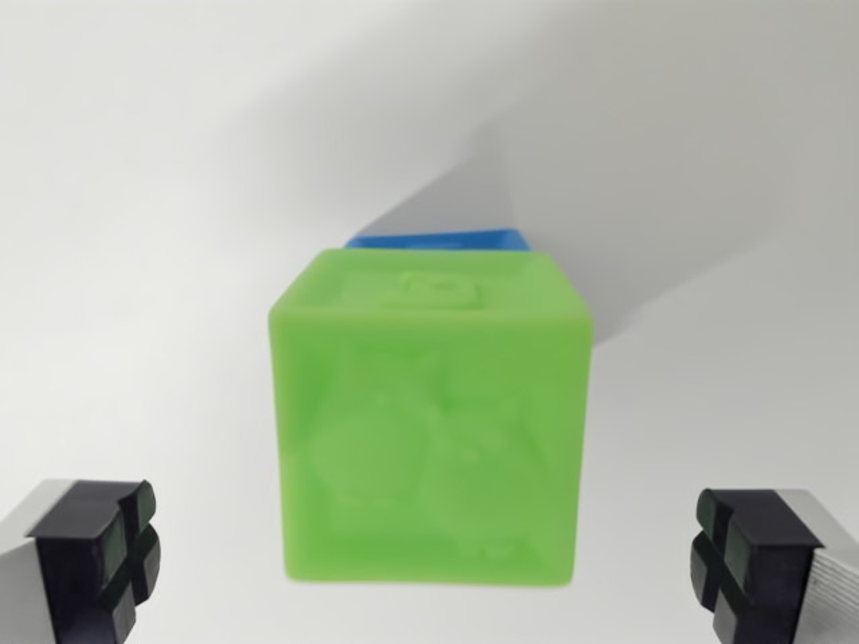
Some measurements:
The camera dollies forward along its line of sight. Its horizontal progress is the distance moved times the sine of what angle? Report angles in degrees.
~17°.
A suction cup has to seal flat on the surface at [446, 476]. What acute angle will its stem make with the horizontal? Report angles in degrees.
~89°.
